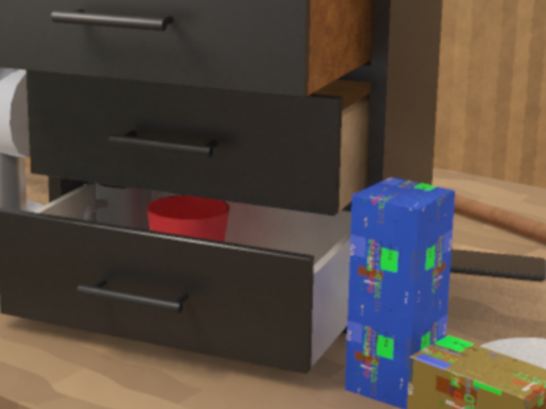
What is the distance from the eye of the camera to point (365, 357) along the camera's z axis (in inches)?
43.02

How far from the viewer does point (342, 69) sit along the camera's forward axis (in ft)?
3.594

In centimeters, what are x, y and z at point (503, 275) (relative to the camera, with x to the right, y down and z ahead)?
(28.1, 8.7, 140.4)

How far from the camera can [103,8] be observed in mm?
1047

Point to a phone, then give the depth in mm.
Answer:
[497,264], 1427 mm

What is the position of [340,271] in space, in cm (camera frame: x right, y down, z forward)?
(6.9, 6.9, 117.3)

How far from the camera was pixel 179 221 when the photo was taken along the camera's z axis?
1.222 m

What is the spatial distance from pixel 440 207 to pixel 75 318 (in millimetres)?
404

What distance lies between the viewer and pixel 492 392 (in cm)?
96.4

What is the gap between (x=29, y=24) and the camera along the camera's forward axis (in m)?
1.081

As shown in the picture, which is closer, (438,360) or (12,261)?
(438,360)

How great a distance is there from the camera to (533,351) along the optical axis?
117.8cm

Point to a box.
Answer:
[396, 283]

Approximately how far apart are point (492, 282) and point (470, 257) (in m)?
0.066

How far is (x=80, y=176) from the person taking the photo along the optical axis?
48.26 inches

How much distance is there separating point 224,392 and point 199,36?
34.6 cm

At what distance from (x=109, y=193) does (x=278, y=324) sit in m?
0.308
